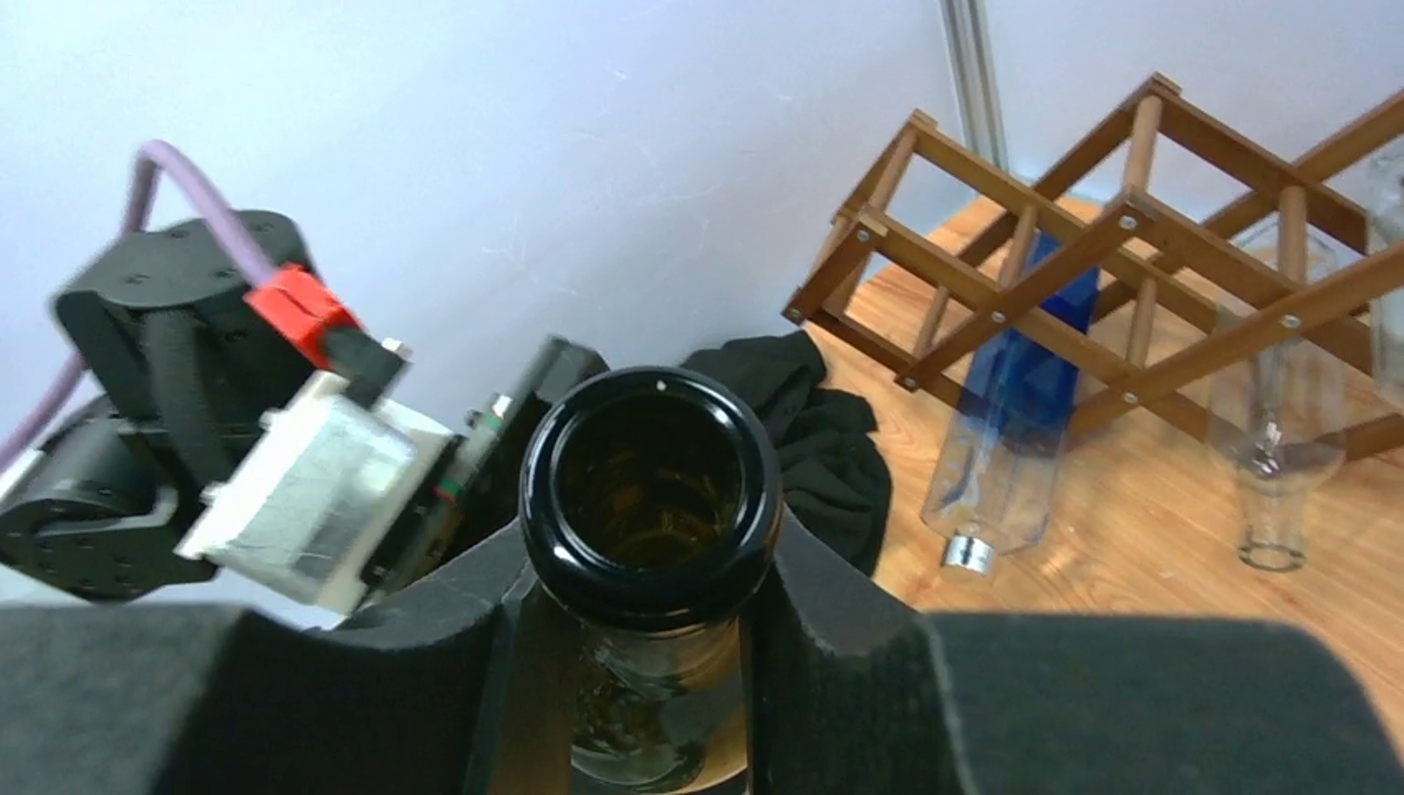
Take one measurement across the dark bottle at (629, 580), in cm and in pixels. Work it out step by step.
Actual size ≈ 2.7 cm
Edge pixels: (540, 580), (760, 580)
Size in the image = 760 - 540 = 220 px
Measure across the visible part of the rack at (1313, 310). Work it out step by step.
Actual size ≈ 20.8 cm
Edge pixels: (1087, 429), (1103, 119)
Size in the image = √((1103 - 1087)² + (429 - 119)²) = 310 px
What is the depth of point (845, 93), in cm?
73.4
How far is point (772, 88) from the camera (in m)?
0.696
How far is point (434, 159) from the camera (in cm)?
59.1
